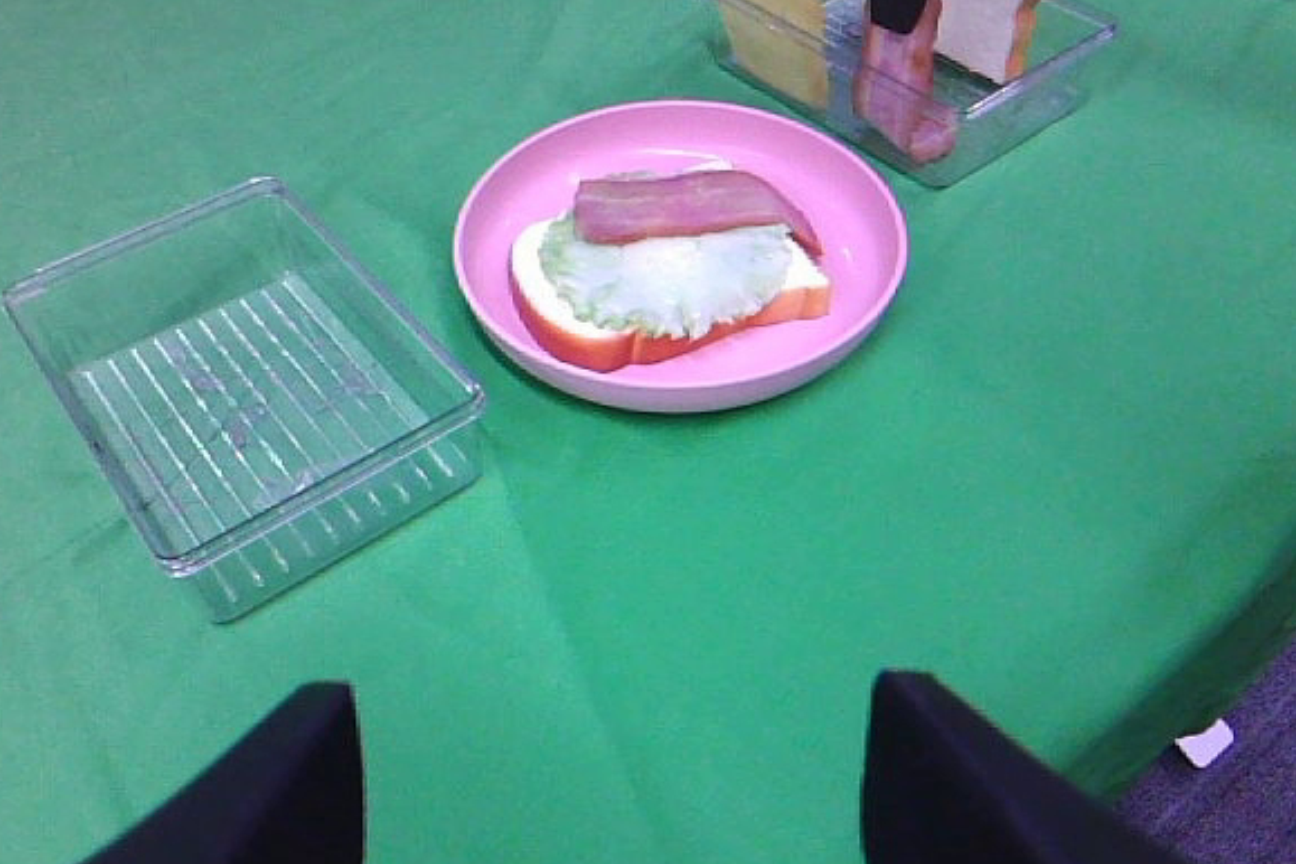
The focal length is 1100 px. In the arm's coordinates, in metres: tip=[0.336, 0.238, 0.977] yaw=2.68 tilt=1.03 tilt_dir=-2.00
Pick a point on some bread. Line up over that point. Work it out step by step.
Bread: at (578, 343)
Spot straight below the gripper: below the image
Error right in the image ≈ -0.018 m
Error up in the image ≈ 0.295 m
Image right, in the arm's axes = (cos(yaw), sin(yaw)) = (cos(2.68), sin(2.68)) = (-0.895, 0.445)
Image up, in the arm's axes = (-sin(yaw), cos(yaw)) = (-0.445, -0.895)
Move = error right · image right + error up · image up = -0.018 · (-0.895, 0.445) + 0.295 · (-0.445, -0.895) = (-0.115, -0.272) m
Target = tip + move = (0.336, 0.238) + (-0.115, -0.272) = (0.221, -0.034) m
Length of the move = √((-0.115)² + (-0.272)²) = 0.295 m
Already lined up (within 0.02 m)? 0.295 ≥ 0.02, so no
